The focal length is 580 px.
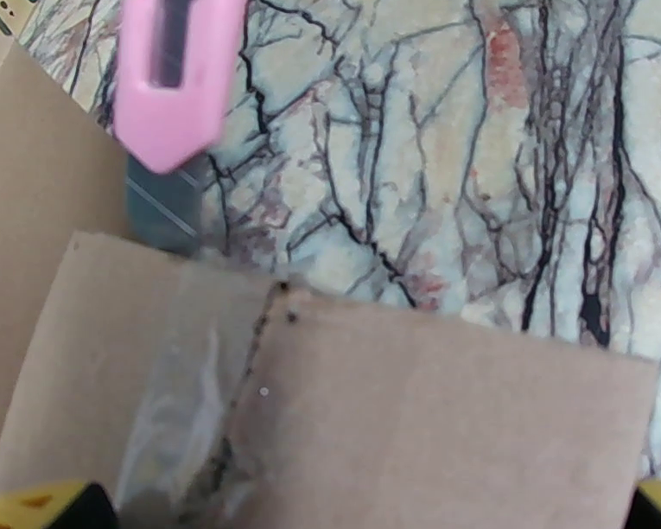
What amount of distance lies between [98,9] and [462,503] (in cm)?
54.2

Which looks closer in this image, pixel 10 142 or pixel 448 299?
pixel 10 142

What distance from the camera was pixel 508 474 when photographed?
2.91 inches

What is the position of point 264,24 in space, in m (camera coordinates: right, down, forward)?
(-0.048, -0.167, 0.380)

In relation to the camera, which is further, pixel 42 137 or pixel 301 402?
pixel 42 137

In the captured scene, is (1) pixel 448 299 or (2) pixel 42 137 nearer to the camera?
(2) pixel 42 137

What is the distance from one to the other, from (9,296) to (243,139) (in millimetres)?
182

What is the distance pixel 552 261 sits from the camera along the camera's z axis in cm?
25.5

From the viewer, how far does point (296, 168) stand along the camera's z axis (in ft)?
1.061

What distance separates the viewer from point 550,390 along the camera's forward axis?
7.7cm

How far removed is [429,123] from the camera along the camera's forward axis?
0.998 feet

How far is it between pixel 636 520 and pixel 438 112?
259mm

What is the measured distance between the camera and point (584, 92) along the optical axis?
27.9 centimetres

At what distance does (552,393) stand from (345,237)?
22.4cm

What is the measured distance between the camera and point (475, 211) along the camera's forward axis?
0.910 ft

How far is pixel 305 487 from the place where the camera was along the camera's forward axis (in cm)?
8.2

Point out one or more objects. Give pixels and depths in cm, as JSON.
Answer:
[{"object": "grey blade", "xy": [157, 216], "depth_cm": 31.1}]

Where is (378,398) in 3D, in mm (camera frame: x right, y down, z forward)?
(7, 20, 84)
